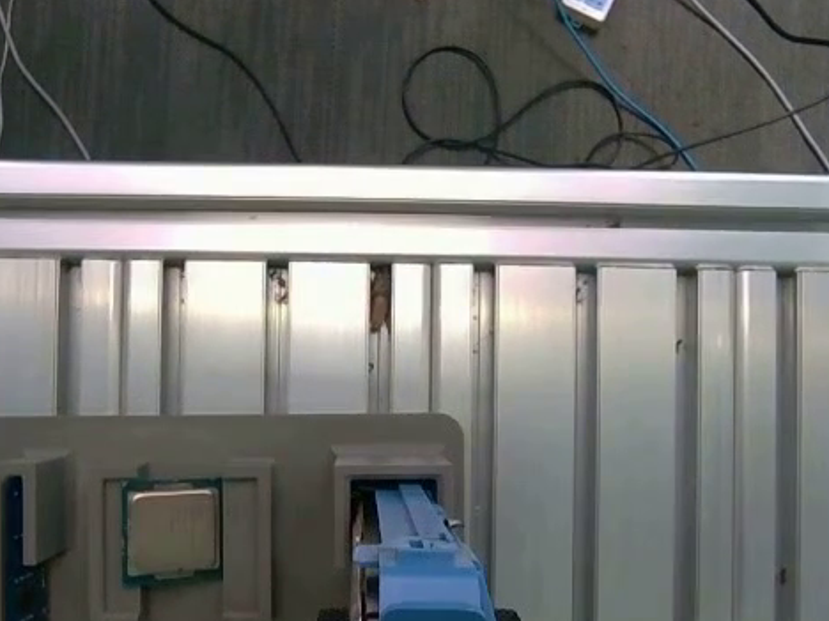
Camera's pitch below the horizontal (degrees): 83°
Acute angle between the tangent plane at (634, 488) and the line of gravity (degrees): 90°
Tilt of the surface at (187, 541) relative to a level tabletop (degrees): 11°
